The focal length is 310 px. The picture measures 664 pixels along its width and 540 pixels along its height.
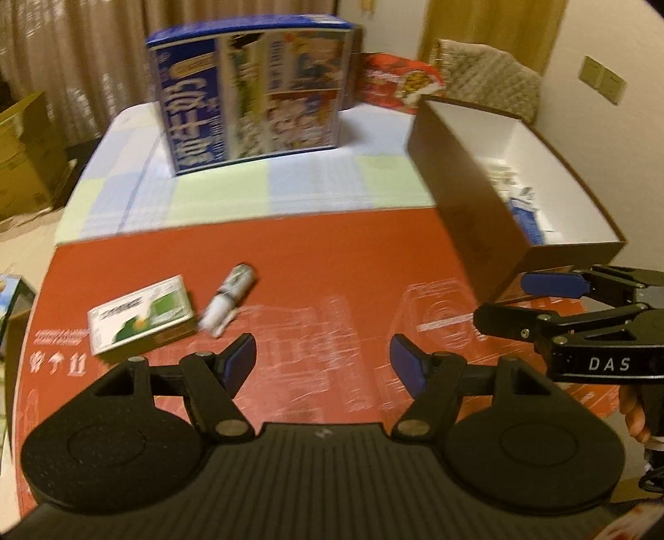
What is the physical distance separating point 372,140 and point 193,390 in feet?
1.817

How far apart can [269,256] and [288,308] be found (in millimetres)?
73

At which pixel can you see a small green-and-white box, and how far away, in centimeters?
[140, 321], 26.2 centimeters

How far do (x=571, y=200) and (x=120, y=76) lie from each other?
1.777m

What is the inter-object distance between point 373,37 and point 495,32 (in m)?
0.425

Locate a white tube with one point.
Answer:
[228, 299]

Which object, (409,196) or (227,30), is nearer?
(227,30)

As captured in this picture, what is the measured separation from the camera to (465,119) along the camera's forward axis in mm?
487

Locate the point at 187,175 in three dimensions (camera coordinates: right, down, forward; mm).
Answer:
(-214, -139, 441)

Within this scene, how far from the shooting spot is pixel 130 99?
1195mm

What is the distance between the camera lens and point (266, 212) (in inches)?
15.99

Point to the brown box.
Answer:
(457, 200)

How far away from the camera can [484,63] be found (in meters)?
0.622

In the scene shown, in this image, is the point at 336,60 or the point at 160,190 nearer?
the point at 336,60

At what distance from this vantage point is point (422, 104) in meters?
0.442

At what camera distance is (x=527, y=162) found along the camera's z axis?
491mm

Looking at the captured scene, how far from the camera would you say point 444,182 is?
0.408m

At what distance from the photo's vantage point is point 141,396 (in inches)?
2.58

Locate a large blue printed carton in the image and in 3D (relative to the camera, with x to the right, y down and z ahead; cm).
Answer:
(253, 95), at (-9.9, -23.5, 38.2)

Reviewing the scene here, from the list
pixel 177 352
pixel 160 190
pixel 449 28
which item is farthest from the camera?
pixel 449 28

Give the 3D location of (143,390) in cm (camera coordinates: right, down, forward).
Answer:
(-4.9, 3.4, 6.9)
